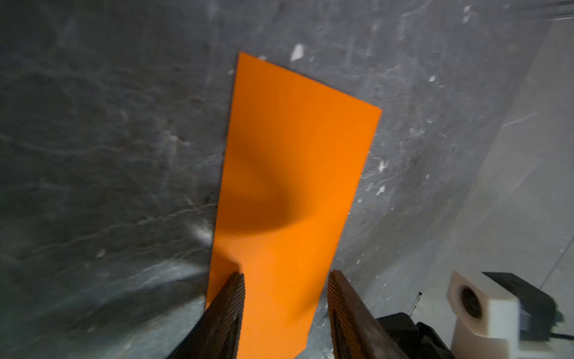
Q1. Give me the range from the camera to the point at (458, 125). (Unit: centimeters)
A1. 24.4 cm

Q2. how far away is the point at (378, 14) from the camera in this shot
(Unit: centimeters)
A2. 9.7 cm

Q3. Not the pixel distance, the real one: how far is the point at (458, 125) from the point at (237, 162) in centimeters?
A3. 28.7 cm

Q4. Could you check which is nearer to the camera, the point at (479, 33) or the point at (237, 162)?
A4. the point at (237, 162)

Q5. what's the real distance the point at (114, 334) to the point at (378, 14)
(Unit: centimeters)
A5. 16.7 cm

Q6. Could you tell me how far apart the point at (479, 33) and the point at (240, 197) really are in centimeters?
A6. 25.7 cm

